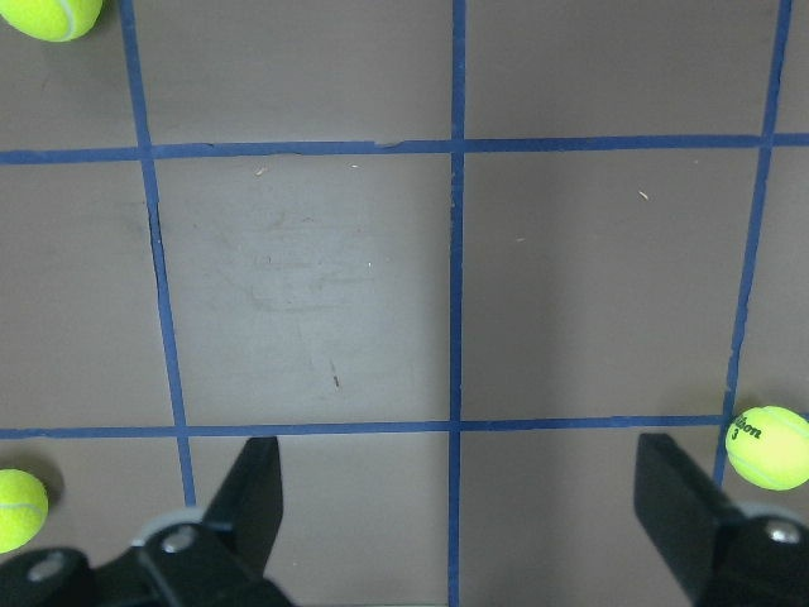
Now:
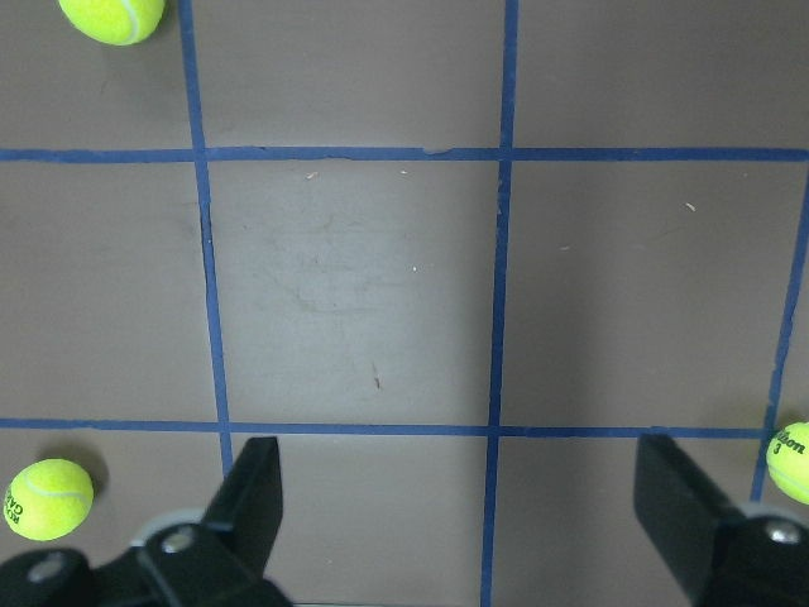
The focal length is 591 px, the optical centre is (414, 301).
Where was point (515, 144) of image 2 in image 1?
[466, 136]
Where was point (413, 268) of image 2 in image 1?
[369, 264]
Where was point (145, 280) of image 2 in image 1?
[94, 282]
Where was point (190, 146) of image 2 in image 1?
[135, 144]
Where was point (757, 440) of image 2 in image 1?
[716, 426]
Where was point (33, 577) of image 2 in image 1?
on the gripper
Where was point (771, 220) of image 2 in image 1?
[723, 207]
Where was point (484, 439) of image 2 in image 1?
[446, 434]
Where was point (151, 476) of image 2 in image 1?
[108, 483]
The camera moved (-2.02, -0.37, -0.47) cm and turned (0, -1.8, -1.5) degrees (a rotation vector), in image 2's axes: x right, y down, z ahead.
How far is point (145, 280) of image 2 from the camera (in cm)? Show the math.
Match in image 1: (94, 282)
Lens distortion: small
With the camera's turn undone = (94, 282) rotated by (0, 1.8, 1.5) degrees = (118, 274)
Shift in x = 118 − 145 = -27 px
Pixels from centre = 118 − 414 = -296 px
Depth = (focal length × move right − pixels from centre × move ahead) ÷ shift = (591 × (-2.02) − (-296) × (-0.47)) ÷ (-27) = (-1193.82 − 139.12) ÷ (-27) = -1332.94 ÷ (-27) = 49.4 cm
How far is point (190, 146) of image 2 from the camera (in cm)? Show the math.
Match in image 1: (135, 144)
Lens distortion: small
With the camera's turn undone = (135, 144) rotated by (0, 1.8, 1.5) degrees = (161, 139)
Shift in x = 161 − 190 = -29 px
Pixels from centre = 161 − 414 = -253 px
Depth = (focal length × move right − pixels from centre × move ahead) ÷ shift = (591 × (-2.02) − (-253) × (-0.47)) ÷ (-29) = (-1193.82 − 118.91) ÷ (-29) = -1312.73 ÷ (-29) = 45.3 cm
